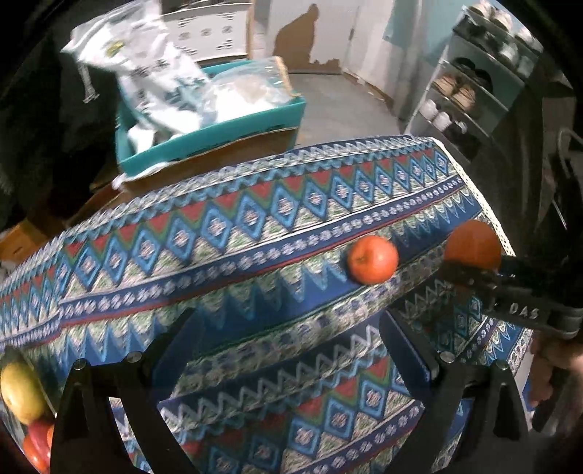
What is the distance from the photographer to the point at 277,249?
0.211 m

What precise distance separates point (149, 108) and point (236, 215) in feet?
0.985

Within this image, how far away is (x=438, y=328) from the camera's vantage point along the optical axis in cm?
19.5

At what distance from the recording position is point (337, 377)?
16.7cm

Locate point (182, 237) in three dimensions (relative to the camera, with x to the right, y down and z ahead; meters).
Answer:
(-0.102, -0.009, 0.193)

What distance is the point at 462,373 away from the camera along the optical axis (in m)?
0.053

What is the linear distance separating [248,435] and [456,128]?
45.54 inches

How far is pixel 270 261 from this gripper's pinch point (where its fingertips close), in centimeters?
7.9

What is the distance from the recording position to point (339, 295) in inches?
8.00

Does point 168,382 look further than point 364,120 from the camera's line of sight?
No

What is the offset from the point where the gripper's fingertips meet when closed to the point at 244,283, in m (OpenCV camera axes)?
(-0.040, -0.002, 0.063)

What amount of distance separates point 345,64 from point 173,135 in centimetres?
164.4

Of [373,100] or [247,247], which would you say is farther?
[373,100]

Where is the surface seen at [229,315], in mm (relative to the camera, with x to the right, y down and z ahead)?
(-52, 59, 178)

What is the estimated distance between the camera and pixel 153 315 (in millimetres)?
160

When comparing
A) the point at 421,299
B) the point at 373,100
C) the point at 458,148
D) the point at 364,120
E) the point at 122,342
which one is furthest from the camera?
the point at 373,100

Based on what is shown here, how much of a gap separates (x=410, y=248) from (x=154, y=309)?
0.902 ft

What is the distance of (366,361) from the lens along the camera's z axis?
0.177 m

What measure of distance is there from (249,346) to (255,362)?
0.58 inches

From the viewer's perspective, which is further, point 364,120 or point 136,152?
point 364,120

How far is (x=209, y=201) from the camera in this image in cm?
20.5

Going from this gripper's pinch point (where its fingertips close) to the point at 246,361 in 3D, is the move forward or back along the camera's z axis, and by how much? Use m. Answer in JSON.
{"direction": "forward", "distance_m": 0.033}

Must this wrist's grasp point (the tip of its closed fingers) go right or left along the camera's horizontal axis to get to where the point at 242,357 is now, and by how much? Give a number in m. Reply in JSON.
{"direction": "left", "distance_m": 0.039}

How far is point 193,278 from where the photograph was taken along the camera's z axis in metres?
0.184

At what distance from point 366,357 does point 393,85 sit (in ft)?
5.389

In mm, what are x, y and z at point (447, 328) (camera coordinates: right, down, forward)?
(179, 93, 195)

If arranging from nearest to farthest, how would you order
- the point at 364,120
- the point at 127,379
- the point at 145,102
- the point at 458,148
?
the point at 127,379 < the point at 145,102 < the point at 458,148 < the point at 364,120
